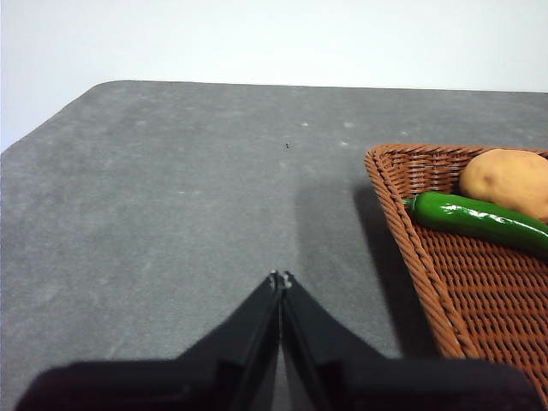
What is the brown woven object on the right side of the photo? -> A wicker basket
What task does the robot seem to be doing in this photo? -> Moving food items into or out of a container
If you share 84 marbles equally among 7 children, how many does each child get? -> Each child gets 12 marbles.
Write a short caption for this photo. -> Gripper over a grey table near a basket of vegetables
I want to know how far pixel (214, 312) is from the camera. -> approx. 27.2 centimeters
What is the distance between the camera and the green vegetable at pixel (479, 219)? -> approx. 31.9 centimeters
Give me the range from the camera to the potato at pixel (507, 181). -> approx. 31.8 centimeters
